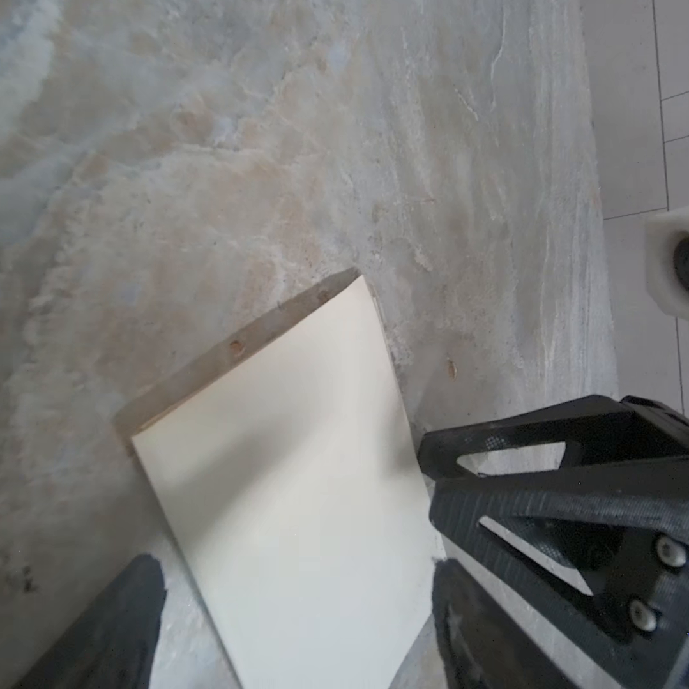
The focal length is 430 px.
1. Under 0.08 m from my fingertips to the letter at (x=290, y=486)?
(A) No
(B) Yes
(B) Yes
